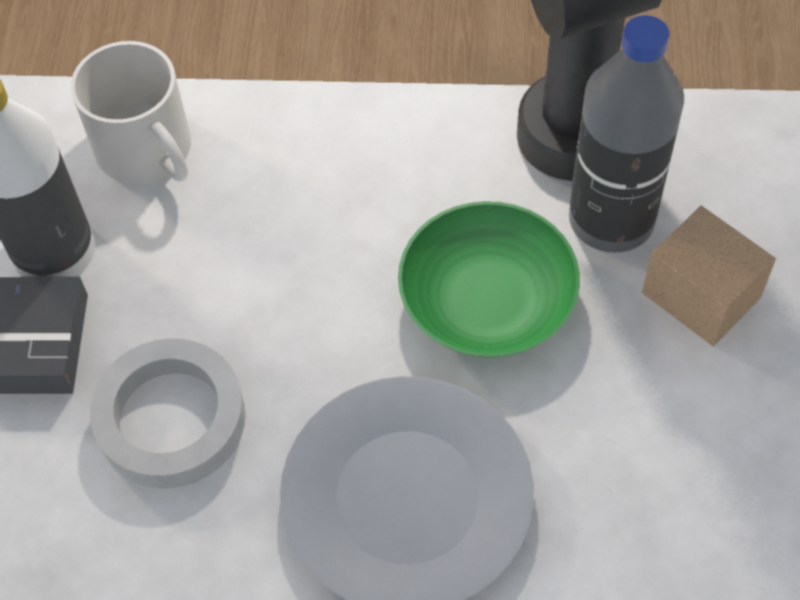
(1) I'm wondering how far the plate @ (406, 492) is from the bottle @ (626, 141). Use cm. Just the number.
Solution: 29.1
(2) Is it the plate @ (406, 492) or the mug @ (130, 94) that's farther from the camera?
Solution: mug
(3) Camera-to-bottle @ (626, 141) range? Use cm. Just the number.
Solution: 95.9
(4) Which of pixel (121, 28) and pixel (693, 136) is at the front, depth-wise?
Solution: pixel (693, 136)
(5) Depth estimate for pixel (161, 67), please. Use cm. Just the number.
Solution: 110.8
